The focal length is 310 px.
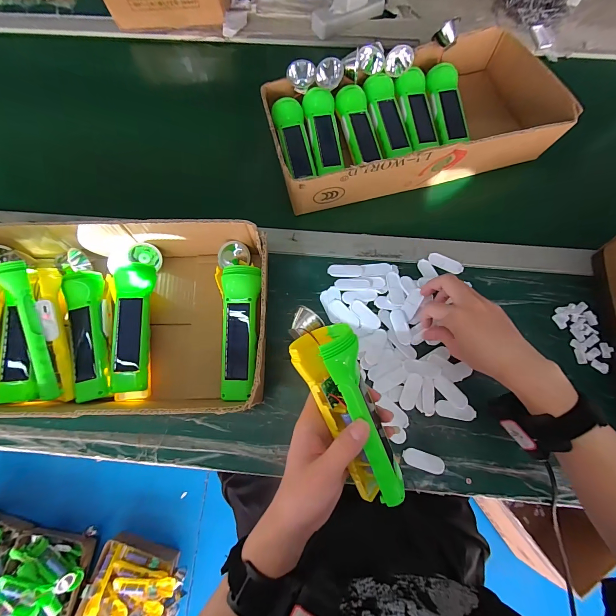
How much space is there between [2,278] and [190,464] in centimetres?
30.6

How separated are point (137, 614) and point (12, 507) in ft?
1.997

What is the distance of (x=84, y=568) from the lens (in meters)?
0.922

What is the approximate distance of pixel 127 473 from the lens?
44.26 inches

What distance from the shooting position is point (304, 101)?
0.495m

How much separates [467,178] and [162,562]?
130.7 centimetres

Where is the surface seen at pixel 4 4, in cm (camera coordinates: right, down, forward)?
(-63.4, -63.4, 64.2)

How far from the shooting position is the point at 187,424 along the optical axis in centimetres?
40.3

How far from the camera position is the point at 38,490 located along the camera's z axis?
3.584ft

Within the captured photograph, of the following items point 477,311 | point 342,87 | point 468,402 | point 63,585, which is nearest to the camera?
point 477,311

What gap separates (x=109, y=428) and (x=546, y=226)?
51.89 inches

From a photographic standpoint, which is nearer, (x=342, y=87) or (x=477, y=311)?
(x=477, y=311)

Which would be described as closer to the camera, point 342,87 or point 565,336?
point 565,336

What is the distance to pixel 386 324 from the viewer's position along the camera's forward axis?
42.4 cm

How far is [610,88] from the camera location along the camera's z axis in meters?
0.801

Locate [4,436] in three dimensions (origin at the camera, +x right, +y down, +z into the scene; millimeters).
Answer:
(-399, 169, 405)

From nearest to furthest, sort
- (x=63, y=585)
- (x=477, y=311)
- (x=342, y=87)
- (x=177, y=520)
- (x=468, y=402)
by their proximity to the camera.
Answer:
(x=477, y=311)
(x=468, y=402)
(x=342, y=87)
(x=63, y=585)
(x=177, y=520)

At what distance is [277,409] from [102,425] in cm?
23.1

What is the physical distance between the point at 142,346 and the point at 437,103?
0.573m

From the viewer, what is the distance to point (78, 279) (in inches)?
16.00

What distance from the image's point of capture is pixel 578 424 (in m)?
0.283

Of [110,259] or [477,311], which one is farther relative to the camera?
[110,259]

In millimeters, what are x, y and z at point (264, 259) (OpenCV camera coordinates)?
(-51, -57, 366)
